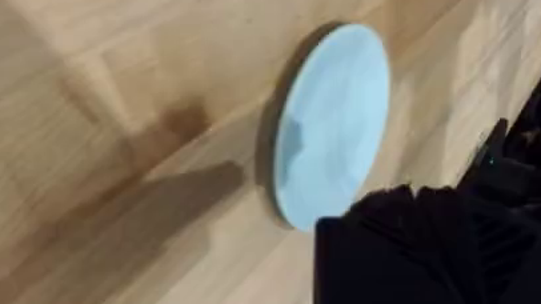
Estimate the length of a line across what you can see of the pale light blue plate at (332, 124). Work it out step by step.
True size ≈ 11.2 cm
Edge pixels: (297, 228), (364, 25)
Size in the image = √((364 − 297)² + (228 − 25)²) = 214 px
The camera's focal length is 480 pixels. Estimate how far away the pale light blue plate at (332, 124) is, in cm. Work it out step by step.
Distance from the camera = focal length × true size / size in the image = 480 × 11.2 / 214 = 25.1 cm
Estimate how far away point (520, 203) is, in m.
0.58
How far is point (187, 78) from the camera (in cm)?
17.4
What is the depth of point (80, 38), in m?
0.14
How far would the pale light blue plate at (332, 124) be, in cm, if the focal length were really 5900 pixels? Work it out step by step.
Distance from the camera = focal length × true size / size in the image = 5900 × 11.2 / 214 = 308.8 cm
